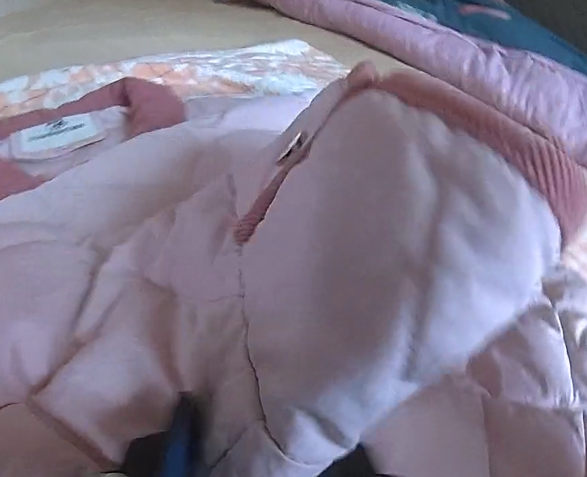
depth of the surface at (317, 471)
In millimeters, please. 84 mm.
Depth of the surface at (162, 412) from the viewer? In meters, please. Estimated at 0.124 m.
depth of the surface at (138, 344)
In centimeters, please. 14.1 cm.
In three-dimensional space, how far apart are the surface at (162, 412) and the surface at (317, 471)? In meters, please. I get 0.063 m.
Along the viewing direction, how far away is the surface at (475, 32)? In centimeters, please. The surface at (475, 32) sits about 71.6 cm away.
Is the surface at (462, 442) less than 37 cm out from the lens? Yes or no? yes
